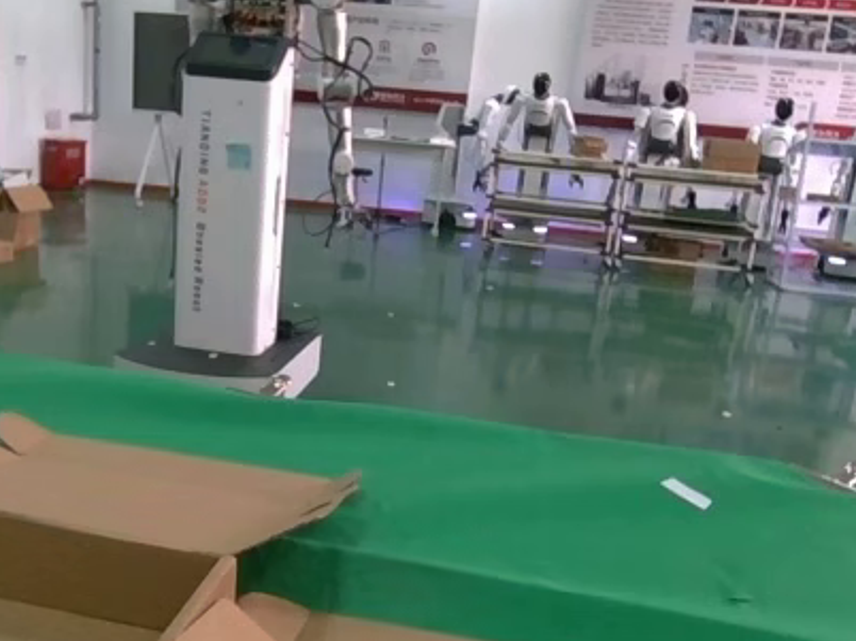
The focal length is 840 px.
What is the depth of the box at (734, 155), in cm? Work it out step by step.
Real size ≈ 35.2 cm
Endpoints: (705, 152), (758, 159)
Size in pixels = √((758 − 705)² + (159 − 152)²) = 53 px
Depth = focal length × real size ÷ size in pixels = 840 × 35.2 ÷ 53 = 557.9 cm
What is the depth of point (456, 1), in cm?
622.2
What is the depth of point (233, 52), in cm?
247.9
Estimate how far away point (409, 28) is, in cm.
632.1
